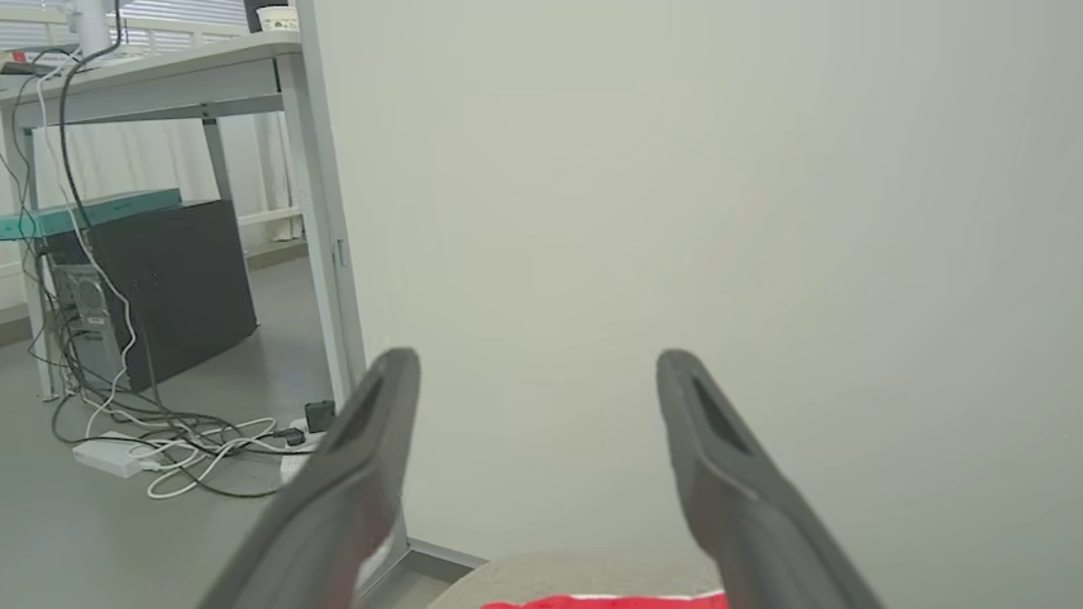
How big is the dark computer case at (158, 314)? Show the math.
Real size ≈ 42.8 cm
Opposite edges: (136, 215), (172, 375)
Size in the image = √((172 - 136)² + (375 - 215)²) = 164 px
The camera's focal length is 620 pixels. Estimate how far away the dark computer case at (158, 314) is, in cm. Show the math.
Depth = focal length · real size / size in the image = 620 · 42.8 / 164 = 161.8 cm
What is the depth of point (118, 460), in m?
1.264
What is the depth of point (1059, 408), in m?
0.493
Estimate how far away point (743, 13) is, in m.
0.509
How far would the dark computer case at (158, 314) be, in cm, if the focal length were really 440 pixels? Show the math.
Depth = focal length · real size / size in the image = 440 · 42.8 / 164 = 114.8 cm
